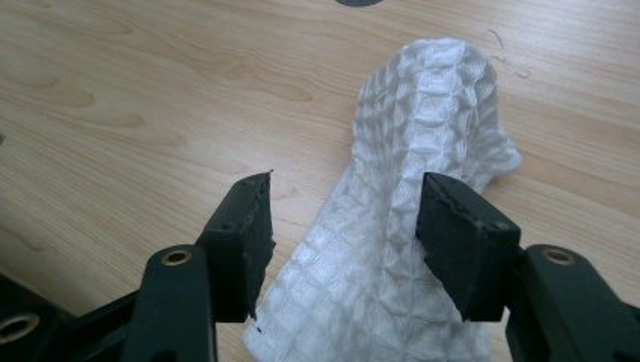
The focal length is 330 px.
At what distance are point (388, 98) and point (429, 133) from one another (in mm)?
28

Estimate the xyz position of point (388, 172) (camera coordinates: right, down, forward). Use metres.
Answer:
(0.024, -0.003, 0.114)

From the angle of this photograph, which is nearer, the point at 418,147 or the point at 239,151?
the point at 418,147

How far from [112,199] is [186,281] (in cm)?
16.5

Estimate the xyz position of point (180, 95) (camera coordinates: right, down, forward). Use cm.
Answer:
(-9.3, -5.7, 21.9)

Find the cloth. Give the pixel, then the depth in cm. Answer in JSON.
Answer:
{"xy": [421, 113], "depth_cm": 9.6}

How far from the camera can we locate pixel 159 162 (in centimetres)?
20.0

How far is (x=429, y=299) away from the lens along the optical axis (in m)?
0.09

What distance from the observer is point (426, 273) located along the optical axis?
8.8 centimetres

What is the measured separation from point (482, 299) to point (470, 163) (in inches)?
3.17

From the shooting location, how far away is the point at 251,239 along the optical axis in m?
0.08

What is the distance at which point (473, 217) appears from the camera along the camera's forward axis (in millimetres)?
68

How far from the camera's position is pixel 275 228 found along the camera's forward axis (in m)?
0.17

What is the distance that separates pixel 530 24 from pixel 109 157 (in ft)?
0.90

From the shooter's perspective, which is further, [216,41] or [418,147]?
[216,41]

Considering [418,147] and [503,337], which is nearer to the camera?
[418,147]

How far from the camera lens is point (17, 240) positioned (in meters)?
0.19

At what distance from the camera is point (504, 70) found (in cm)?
18.7
